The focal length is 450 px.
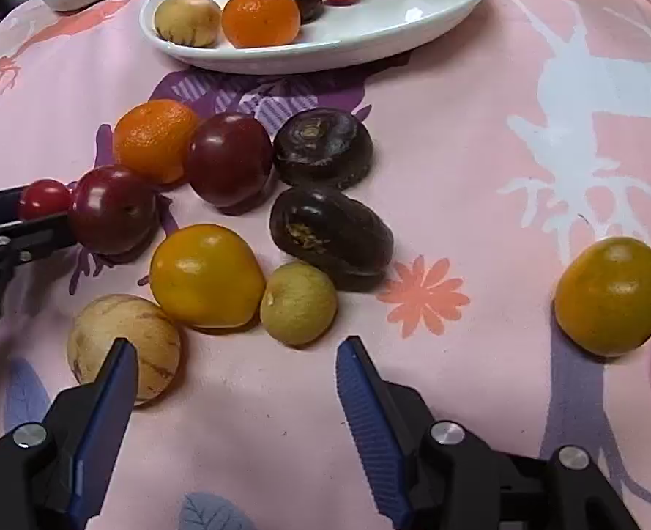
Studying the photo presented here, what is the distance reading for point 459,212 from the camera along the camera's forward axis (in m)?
0.180

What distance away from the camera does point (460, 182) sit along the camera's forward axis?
188 mm

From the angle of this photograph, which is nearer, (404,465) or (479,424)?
(404,465)

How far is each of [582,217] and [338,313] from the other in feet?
0.364

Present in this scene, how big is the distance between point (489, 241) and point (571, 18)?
203 millimetres

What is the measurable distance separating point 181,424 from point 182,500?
2.8cm

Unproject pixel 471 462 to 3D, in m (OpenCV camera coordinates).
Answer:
(0.028, 0.036, 0.075)

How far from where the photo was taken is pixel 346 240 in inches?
5.58

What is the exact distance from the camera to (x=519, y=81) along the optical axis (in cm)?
21.7

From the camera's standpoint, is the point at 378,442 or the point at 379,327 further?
the point at 379,327

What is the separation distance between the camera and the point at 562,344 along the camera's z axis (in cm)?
14.5

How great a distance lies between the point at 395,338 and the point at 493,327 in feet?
0.118

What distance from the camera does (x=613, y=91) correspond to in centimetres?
20.1

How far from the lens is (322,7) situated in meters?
0.278

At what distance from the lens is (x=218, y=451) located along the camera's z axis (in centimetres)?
14.1

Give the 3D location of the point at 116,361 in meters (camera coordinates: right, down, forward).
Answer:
(-0.051, 0.025, 0.101)

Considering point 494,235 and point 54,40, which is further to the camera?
point 54,40
